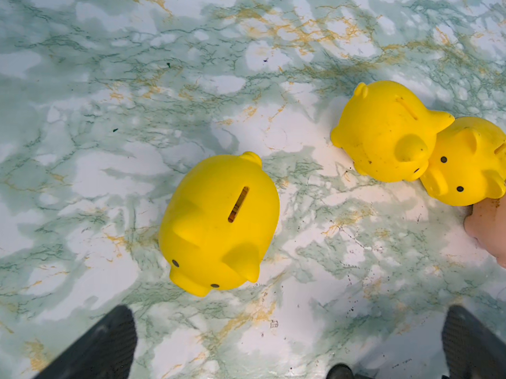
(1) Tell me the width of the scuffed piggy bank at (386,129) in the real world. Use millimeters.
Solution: ~101 mm
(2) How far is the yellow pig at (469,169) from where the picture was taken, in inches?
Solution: ~14.4 in
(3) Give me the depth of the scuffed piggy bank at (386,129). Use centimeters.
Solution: ~33.9 cm
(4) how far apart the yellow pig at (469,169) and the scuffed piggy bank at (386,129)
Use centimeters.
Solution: ~11.4 cm
